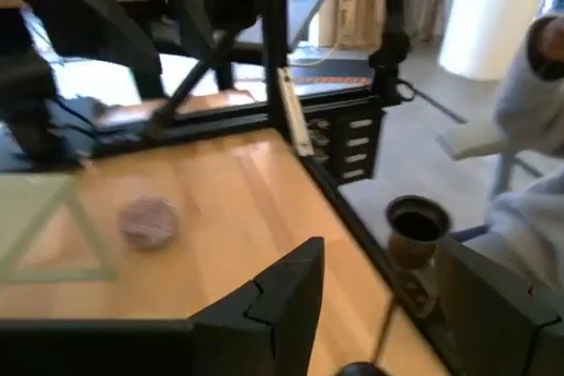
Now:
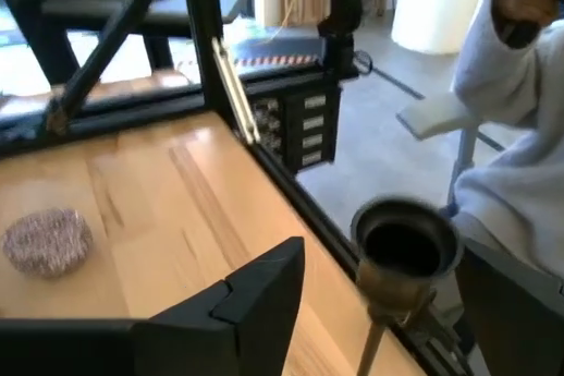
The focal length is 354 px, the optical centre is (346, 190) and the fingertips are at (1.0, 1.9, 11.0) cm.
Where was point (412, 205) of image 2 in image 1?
[424, 201]
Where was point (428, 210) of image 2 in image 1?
[434, 205]
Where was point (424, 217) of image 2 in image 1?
[429, 209]
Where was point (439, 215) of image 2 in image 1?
[439, 208]
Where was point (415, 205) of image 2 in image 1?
[426, 201]
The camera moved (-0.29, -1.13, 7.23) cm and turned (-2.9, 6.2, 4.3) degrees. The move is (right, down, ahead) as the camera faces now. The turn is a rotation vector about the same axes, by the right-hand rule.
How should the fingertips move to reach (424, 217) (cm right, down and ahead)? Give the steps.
In image 1: (429, 209)
Lens distortion: small
With the camera's turn undone = (429, 209) rotated by (2.9, -6.2, -4.3) degrees = (390, 186)
Parallax in x = 390 - 424 = -34 px
Pixels from centre = 390 - 346 = 44 px
Depth = (focal length × move right - pixels from centre × move ahead) / parallax = (354 × (-0.29) - 44 × 7.23) / (-34) = (-102.66 - 318.12) / (-34) = -420.78 / (-34) = 12.4 cm
Right of the camera = (x - centre x) × depth / focal length = (424 - 346) × 12.4 / 354 = 2.7 cm
Down from the camera = (y - centre y) × depth / focal length = (217 - 190) × 12.4 / 354 = 0.9 cm
Offset = (right, down, depth) - fingertips = (2.7, 0.9, 12.4) - (1.0, 1.9, 11.0) = (1.7, -1.0, 1.4) cm
Between the fingers? no
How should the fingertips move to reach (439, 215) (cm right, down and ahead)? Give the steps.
In image 1: (439, 208)
Lens distortion: small
With the camera's turn undone = (439, 208) rotated by (2.9, -6.2, -4.3) degrees = (399, 184)
Parallax in x = 399 - 439 = -40 px
Pixels from centre = 399 - 346 = 53 px
Depth = (focal length × move right - pixels from centre × move ahead) / parallax = (354 × (-0.29) - 53 × 7.23) / (-40) = (-102.66 - 383.19) / (-40) = -485.85 / (-40) = 12.1 cm
Right of the camera = (x - centre x) × depth / focal length = (439 - 346) × 12.1 / 354 = 3.2 cm
Down from the camera = (y - centre y) × depth / focal length = (215 - 190) × 12.1 / 354 = 0.9 cm
Offset = (right, down, depth) - fingertips = (3.2, 0.9, 12.1) - (1.0, 1.9, 11.0) = (2.2, -1.0, 1.1) cm
Between the fingers? no
